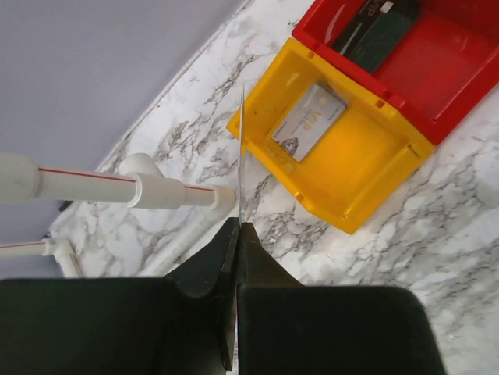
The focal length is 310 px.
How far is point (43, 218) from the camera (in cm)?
66.1
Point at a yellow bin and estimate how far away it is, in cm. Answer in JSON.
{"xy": [371, 148], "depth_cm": 34.6}
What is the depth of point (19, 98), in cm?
41.5
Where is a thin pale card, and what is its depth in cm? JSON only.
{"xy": [320, 107], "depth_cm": 37.1}
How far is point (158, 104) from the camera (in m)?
0.524
